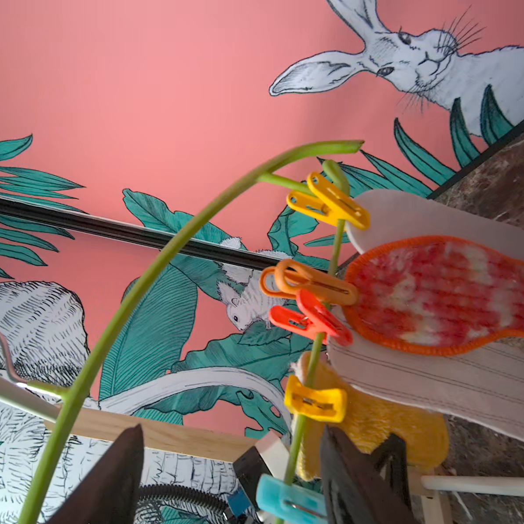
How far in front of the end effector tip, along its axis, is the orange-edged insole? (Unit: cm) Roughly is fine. 11 centimetres
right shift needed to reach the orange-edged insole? yes
